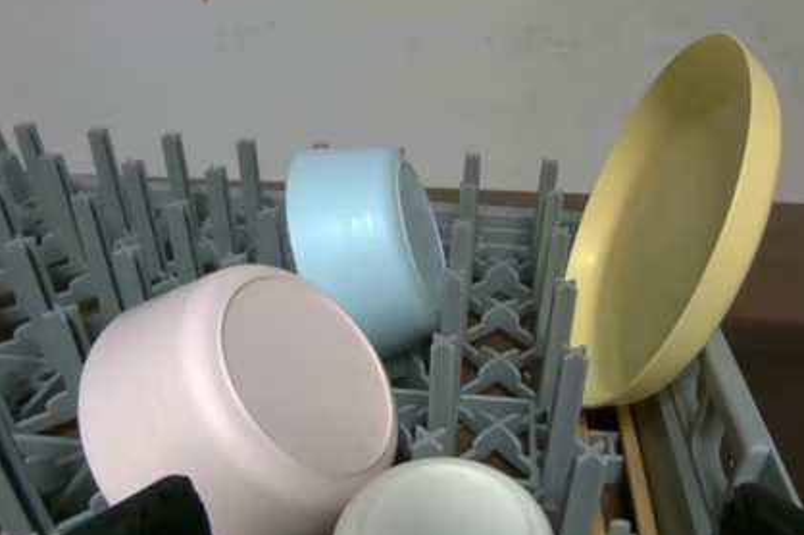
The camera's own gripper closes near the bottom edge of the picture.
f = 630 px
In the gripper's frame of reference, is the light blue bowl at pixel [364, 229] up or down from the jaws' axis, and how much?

Down: 2.8 cm

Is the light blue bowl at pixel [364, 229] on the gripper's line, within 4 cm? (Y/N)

N

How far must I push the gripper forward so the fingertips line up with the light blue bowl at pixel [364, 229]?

Approx. 19.8 cm

